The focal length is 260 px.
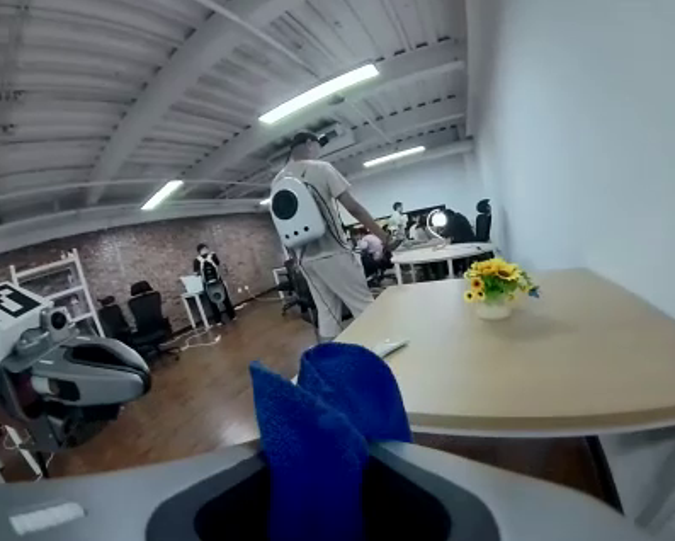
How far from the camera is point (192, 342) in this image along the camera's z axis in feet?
11.86

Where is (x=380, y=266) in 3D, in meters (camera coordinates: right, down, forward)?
(0.769, -0.086, 4.646)

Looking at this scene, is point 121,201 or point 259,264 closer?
point 121,201

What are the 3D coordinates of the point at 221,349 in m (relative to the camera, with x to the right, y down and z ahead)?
(-1.511, 0.997, 3.045)

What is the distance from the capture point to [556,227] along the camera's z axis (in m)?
1.27

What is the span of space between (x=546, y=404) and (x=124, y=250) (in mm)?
5368

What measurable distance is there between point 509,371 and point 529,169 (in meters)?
1.83

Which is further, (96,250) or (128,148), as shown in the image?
(96,250)

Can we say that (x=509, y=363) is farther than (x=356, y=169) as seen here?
No

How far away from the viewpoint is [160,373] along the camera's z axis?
2615 mm

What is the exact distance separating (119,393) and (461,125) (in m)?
5.94

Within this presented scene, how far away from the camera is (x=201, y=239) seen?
514.6 cm

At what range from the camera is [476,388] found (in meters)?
0.40

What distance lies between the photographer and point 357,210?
1.67m

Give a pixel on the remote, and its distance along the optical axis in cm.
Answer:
(391, 349), 62.6 cm

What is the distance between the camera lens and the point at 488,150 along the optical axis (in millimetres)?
2988

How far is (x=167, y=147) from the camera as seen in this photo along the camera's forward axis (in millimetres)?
3071

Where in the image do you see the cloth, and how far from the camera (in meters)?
(313,455), 0.077 meters

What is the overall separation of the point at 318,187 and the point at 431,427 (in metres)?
1.50
